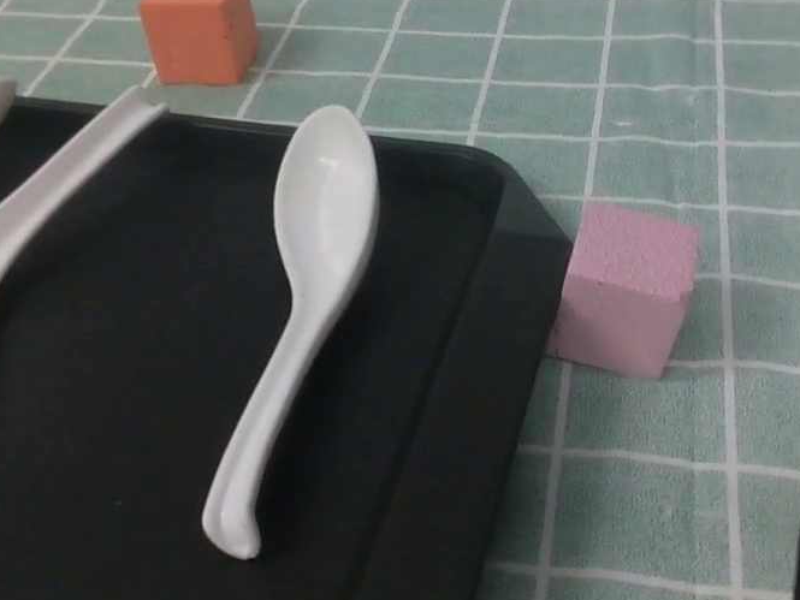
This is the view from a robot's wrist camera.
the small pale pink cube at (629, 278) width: 3.2 cm.
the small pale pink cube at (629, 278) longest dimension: 4.6 cm.
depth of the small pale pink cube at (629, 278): 29.0 cm.
